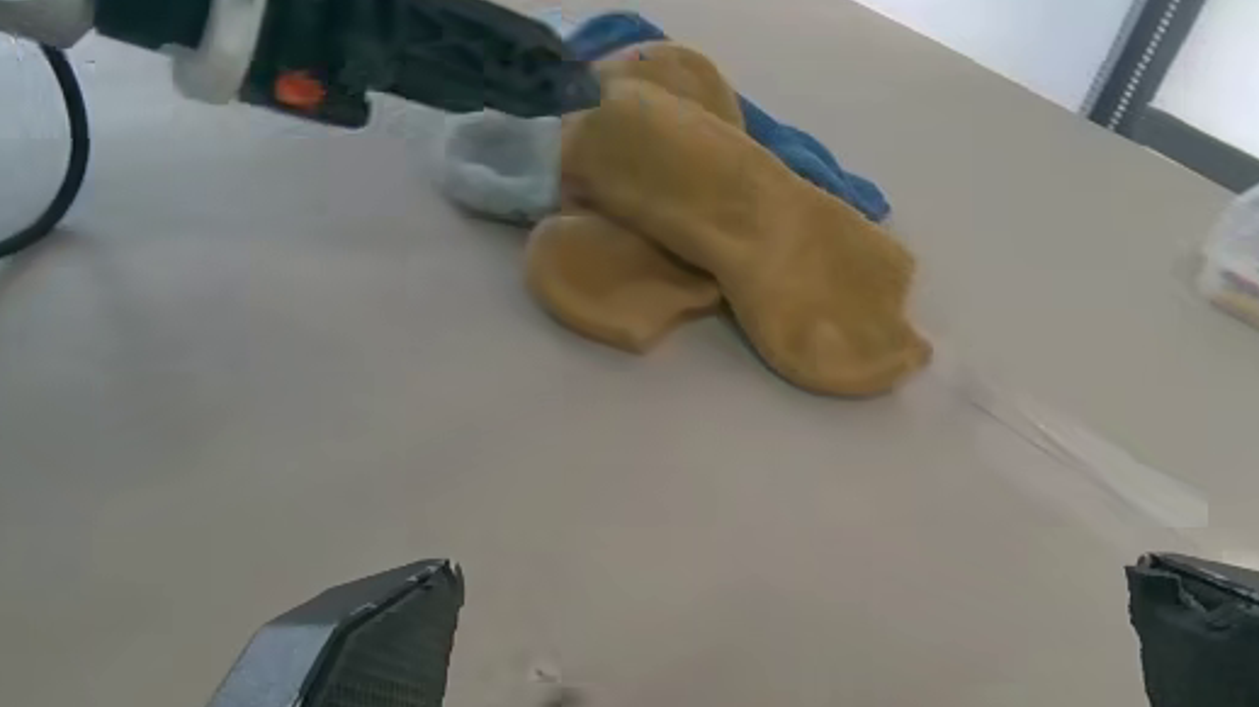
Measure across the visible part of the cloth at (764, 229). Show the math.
Actual size ≈ 14.3 cm
Opposite edges: (563, 171), (913, 273)
Size in the image = √((913 - 563)² + (273 - 171)²) = 365 px
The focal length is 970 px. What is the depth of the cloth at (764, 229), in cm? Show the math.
Distance from the camera = focal length × actual size / size in the image = 970 × 14.3 / 365 = 38.0 cm
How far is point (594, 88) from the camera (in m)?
0.32
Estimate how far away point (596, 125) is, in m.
0.37
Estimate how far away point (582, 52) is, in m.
0.43
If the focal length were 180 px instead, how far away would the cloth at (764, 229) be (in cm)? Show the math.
Distance from the camera = focal length × actual size / size in the image = 180 × 14.3 / 365 = 7.1 cm
